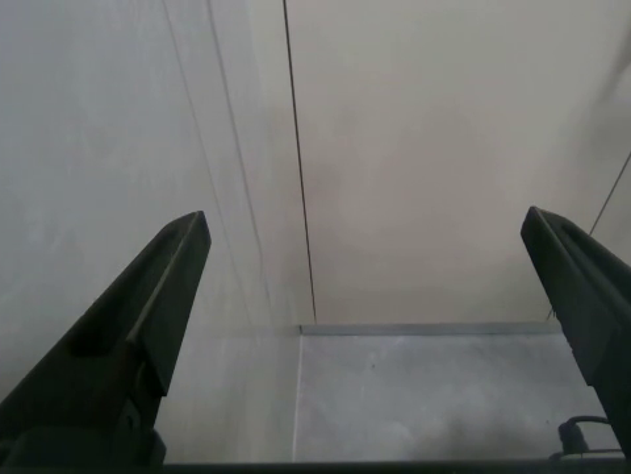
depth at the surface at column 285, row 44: 0.39 m
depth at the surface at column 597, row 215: 0.53 m
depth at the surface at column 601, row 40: 0.39 m
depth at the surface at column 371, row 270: 0.59 m
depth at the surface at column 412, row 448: 0.67 m
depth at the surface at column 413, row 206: 0.52 m
